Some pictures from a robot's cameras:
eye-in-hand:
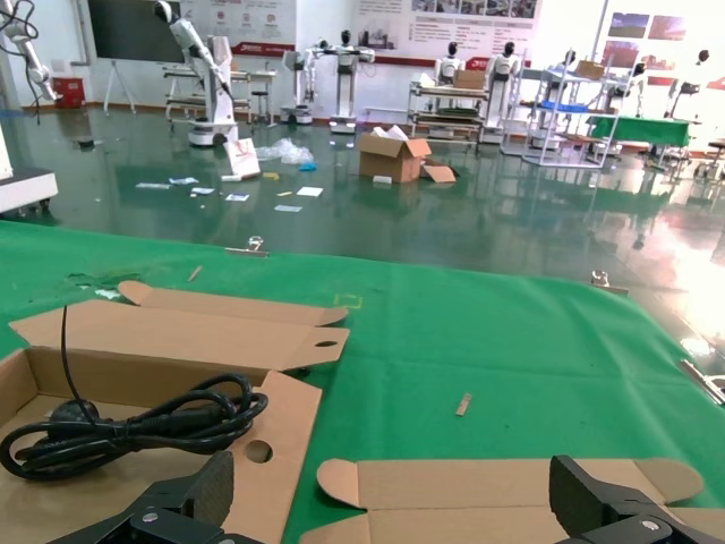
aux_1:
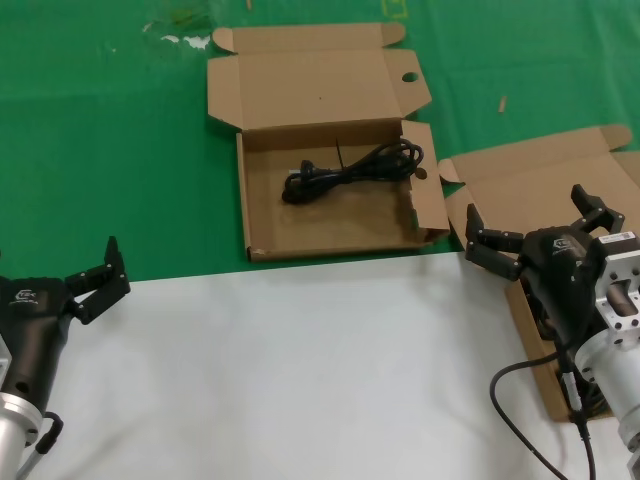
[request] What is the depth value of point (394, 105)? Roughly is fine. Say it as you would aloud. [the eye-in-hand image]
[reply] Five hundred fifty-five centimetres.
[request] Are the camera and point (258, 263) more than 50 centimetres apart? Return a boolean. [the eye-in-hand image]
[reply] True
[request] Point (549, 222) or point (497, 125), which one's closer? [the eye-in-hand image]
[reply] Point (549, 222).
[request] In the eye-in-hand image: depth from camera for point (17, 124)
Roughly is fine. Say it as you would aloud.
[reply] Four hundred eighty-three centimetres.
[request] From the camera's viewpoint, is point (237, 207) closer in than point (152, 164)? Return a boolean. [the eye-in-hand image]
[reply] True
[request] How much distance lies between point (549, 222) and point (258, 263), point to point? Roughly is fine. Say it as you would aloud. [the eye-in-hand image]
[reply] Three hundred four centimetres.
